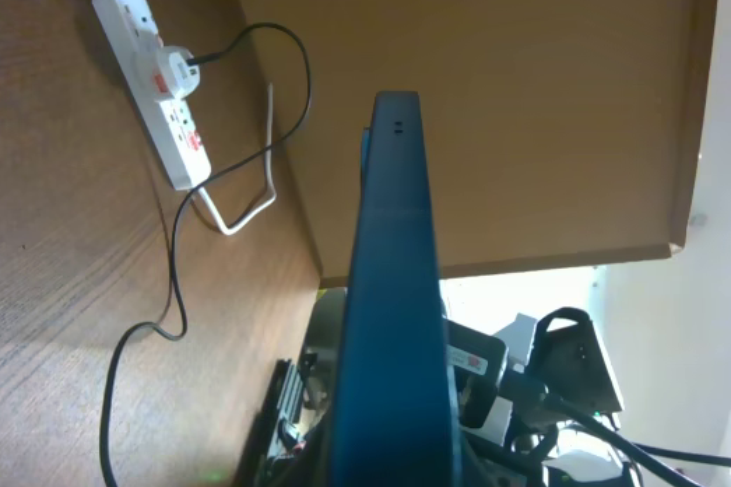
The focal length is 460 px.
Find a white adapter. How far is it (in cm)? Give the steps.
Location: (161, 76)
Opposite edges: (133, 97), (198, 68)
Span in pixels = sqrt((198 - 133)^2 + (97 - 68)^2) = 71 px
Physical span ≈ 7.3 cm
Depth = focal length * physical span / span in pixels = 460 * 7.3 / 71 = 47.3 cm
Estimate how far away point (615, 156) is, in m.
0.876
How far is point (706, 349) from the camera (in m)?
3.163
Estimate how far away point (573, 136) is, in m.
0.863
